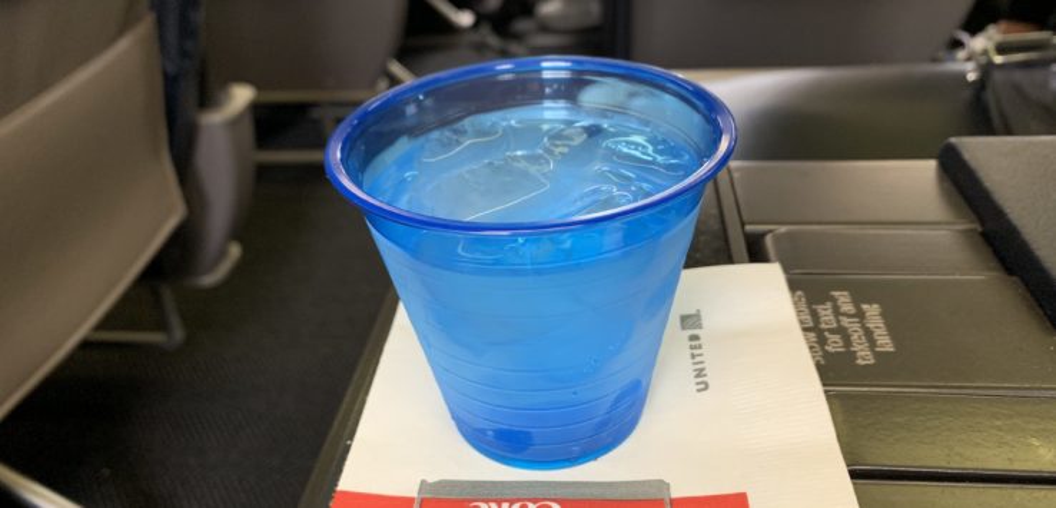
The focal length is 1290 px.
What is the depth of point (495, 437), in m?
0.281
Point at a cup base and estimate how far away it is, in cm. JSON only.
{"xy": [558, 461], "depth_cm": 28.3}
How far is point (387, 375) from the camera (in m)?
0.314
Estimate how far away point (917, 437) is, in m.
0.288
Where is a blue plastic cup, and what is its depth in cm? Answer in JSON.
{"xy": [538, 281], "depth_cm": 24.2}
